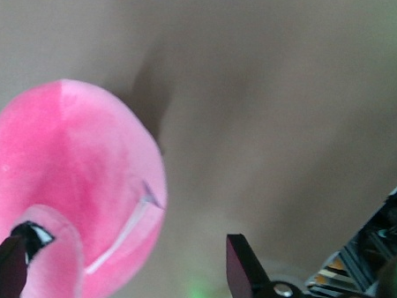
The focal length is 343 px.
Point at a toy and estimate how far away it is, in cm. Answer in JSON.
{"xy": [71, 177], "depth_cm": 18.9}
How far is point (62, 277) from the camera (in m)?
0.17
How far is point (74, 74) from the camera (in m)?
0.58
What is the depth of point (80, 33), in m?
0.55
